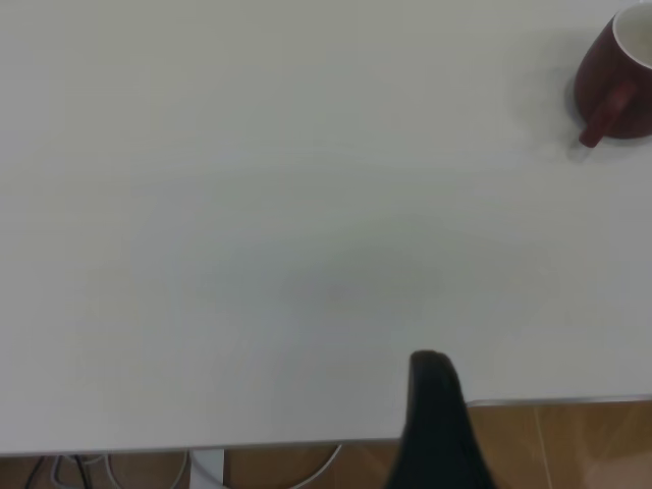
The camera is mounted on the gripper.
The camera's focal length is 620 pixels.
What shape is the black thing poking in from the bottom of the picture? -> It is long and narrow, with a blunt tip that widens toward the bottom.
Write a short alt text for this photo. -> A mostly bare white tabletop seen from above, with a dark red mug near the top right corner.
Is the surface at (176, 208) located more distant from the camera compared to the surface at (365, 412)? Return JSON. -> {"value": true}
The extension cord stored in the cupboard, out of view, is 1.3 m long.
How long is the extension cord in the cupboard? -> 1.3 m
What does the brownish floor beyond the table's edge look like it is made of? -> It looks like wood or a wood-look material.
